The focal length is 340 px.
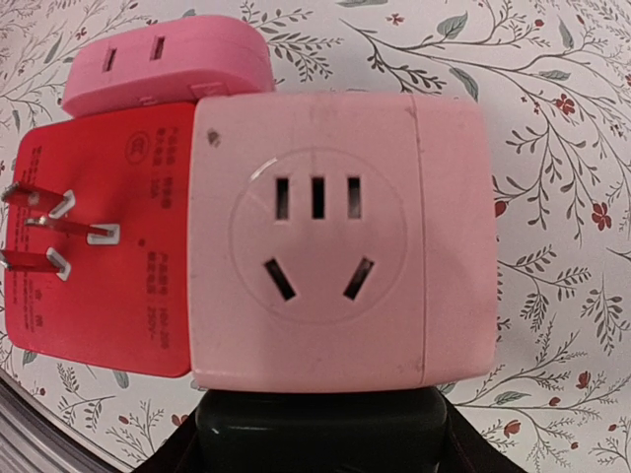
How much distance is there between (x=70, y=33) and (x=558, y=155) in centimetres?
39.9

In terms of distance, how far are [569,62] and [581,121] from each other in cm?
4.7

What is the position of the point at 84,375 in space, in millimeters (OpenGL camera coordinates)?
(-162, -98, -181)

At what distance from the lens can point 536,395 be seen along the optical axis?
155mm

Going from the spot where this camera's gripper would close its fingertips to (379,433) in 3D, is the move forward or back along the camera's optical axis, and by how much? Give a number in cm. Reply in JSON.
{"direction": "back", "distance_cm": 3.3}

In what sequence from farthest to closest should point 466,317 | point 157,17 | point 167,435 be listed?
point 157,17 > point 167,435 > point 466,317

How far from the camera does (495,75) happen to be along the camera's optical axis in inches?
6.81

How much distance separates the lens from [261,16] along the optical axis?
19.0 centimetres

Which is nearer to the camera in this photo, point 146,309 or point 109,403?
point 146,309

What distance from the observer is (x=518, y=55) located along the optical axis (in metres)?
0.173

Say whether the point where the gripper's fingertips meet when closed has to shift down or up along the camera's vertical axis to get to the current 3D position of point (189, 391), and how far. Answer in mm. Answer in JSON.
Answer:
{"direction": "down", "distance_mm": 39}

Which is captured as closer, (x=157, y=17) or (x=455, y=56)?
(x=455, y=56)

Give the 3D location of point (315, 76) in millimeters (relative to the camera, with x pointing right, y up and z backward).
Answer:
(-1, 93, -183)

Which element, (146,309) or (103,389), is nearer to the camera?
(146,309)

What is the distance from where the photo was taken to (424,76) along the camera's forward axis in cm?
17.7

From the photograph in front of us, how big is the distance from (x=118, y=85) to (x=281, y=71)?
5.60 inches

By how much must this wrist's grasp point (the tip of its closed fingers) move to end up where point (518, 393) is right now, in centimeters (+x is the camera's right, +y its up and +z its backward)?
(11.6, -4.0, -6.3)

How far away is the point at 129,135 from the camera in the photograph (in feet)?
0.215

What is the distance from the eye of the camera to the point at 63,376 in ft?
0.599

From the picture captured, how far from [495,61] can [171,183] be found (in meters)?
0.206

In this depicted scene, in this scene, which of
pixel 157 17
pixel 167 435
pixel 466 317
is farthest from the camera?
pixel 157 17

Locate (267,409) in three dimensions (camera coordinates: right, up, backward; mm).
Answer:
(-10, -37, -64)

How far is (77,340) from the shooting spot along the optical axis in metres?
0.061

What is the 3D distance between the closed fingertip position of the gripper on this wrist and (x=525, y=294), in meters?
0.136

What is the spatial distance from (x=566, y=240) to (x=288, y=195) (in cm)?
18.4

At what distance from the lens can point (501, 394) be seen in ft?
0.518

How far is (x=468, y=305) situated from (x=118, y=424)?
0.232m
